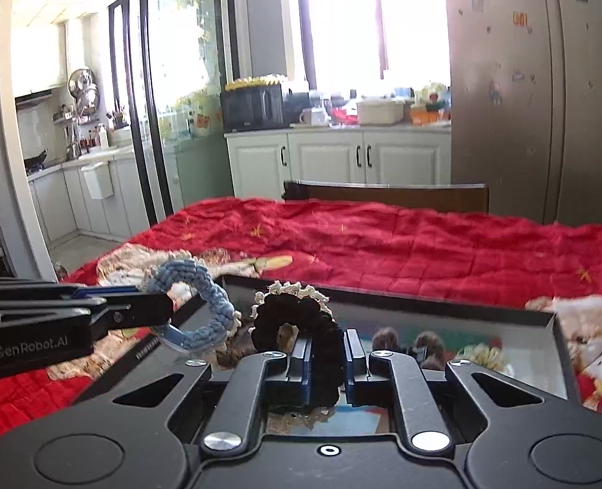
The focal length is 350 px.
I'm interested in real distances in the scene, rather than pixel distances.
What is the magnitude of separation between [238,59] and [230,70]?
103mm

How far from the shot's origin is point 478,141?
117.7 cm

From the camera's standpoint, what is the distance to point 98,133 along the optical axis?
127.60 inches

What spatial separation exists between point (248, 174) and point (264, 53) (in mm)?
891

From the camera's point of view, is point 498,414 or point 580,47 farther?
point 580,47

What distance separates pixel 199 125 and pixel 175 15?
779mm

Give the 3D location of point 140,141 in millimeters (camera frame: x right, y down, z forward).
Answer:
(-881, -563, 1740)

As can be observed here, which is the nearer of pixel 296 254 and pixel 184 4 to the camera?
pixel 296 254

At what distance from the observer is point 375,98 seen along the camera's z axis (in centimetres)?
172.8

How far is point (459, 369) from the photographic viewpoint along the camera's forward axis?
8.0 centimetres

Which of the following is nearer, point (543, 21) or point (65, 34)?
point (543, 21)

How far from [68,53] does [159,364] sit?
427.5 centimetres

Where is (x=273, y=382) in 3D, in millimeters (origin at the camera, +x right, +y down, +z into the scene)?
(-8, 36, 88)

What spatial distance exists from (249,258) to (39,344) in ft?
1.25

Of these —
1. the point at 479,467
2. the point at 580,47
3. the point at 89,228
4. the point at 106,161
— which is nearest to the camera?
the point at 479,467

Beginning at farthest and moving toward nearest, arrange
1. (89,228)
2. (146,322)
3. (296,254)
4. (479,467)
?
1. (89,228)
2. (296,254)
3. (146,322)
4. (479,467)

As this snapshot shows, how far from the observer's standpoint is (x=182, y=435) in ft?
0.21

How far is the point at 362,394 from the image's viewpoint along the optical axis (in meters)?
0.09

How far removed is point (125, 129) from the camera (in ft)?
10.42

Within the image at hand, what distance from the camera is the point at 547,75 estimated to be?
0.94 meters

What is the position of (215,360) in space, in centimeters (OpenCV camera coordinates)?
(-7.4, 9.9, 28.6)

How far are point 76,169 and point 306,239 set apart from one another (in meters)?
3.34

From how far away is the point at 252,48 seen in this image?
2.24 m
